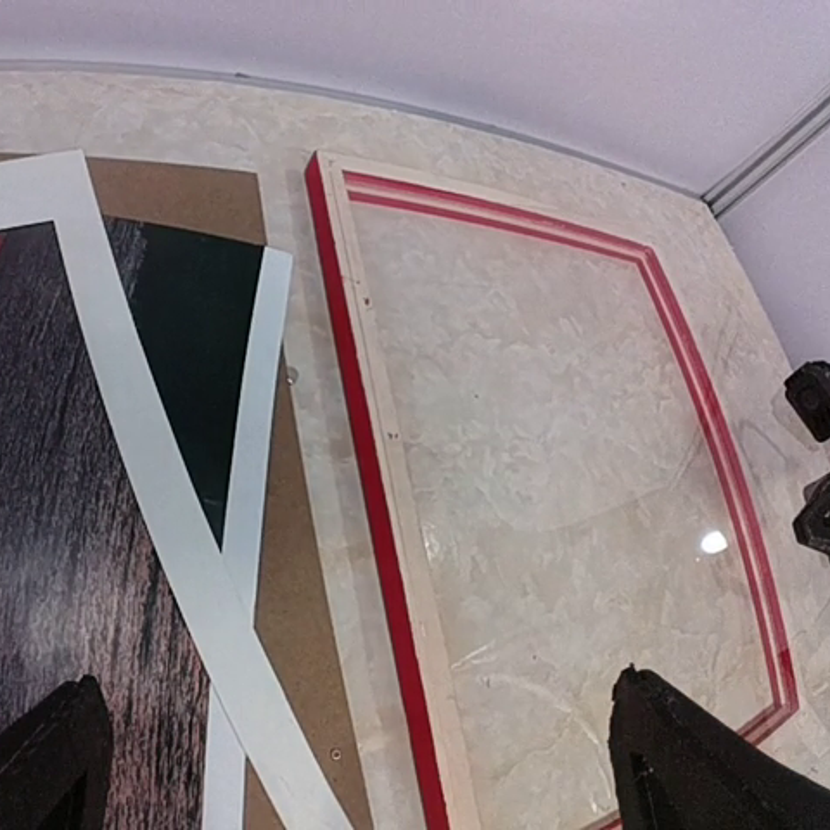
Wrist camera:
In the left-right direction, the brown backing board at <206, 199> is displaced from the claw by 79 millimeters to the left.
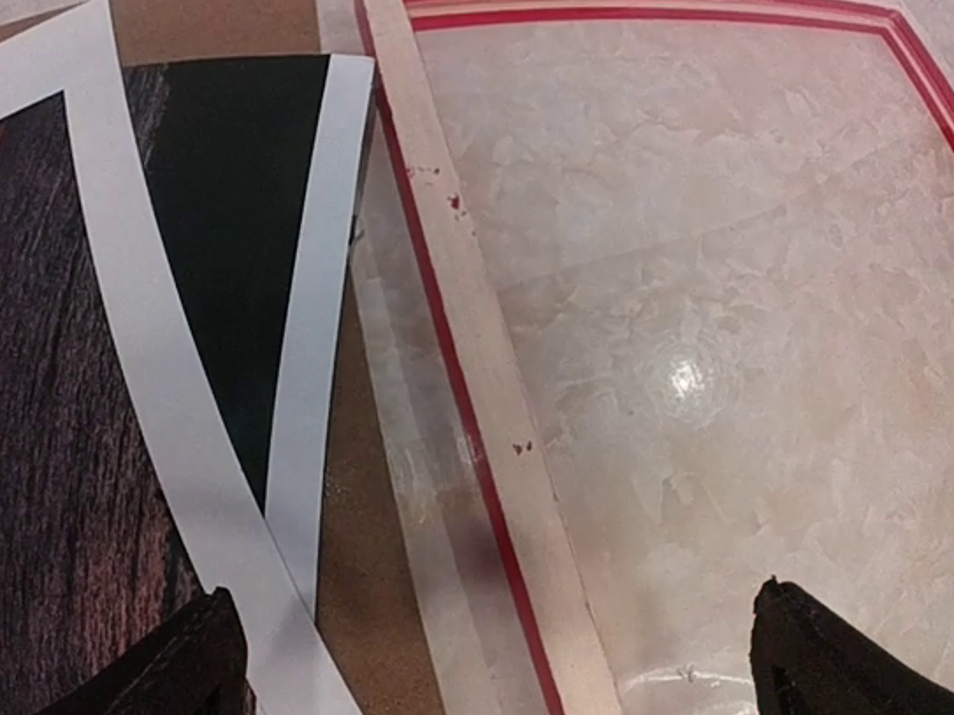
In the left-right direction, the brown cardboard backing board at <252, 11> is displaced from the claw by 97 millimeters to the left.
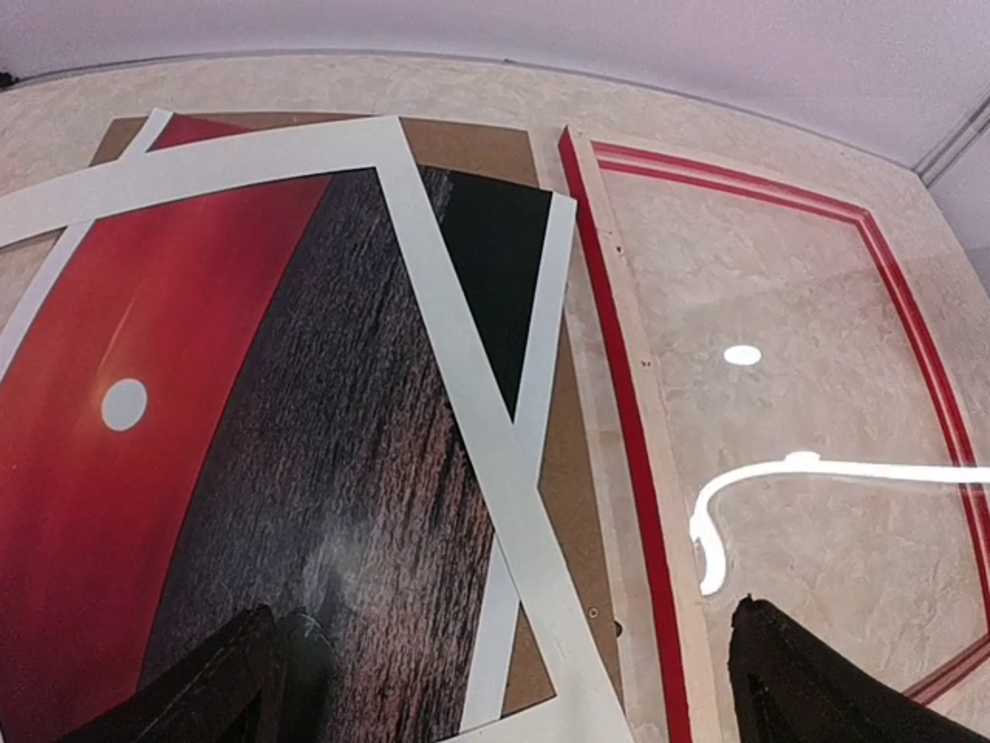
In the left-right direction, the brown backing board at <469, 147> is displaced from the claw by 18 millimeters to the left.
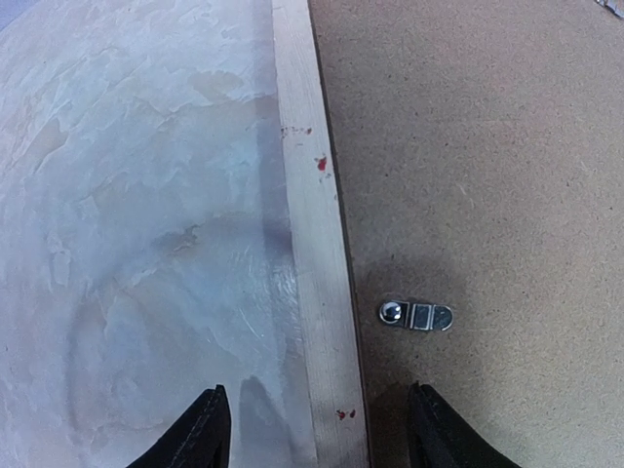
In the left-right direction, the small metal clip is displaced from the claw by 33 millimeters to the right.
